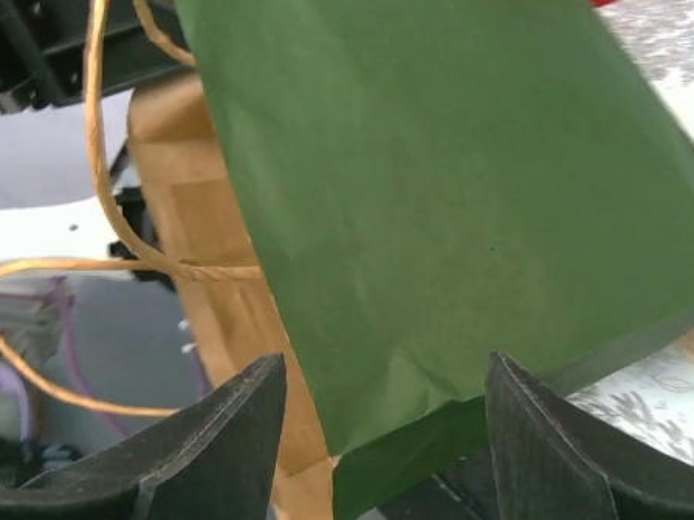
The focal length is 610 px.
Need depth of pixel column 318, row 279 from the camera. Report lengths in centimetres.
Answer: 19.7 centimetres
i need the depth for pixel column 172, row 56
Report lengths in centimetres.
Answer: 27.5 centimetres
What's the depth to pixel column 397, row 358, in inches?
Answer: 7.7 inches
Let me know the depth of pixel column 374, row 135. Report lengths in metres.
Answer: 0.228 metres
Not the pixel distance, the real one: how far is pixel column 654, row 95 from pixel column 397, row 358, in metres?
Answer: 0.238 metres
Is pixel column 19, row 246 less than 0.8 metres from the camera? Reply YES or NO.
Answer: YES
